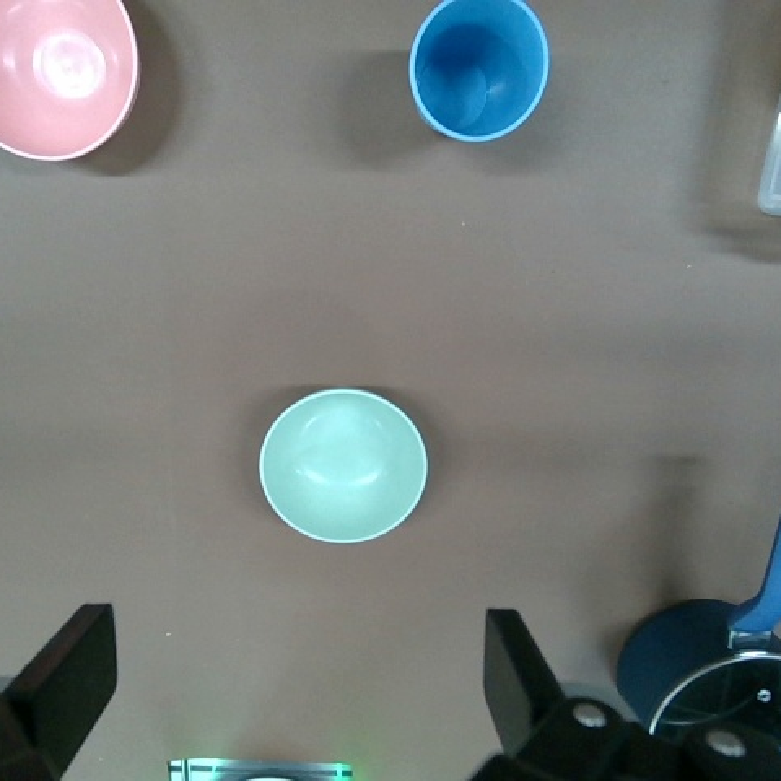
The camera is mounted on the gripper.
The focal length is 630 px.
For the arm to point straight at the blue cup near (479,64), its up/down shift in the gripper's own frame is 26.6 cm up.
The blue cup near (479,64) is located 43.9 cm from the end effector's fingertips.
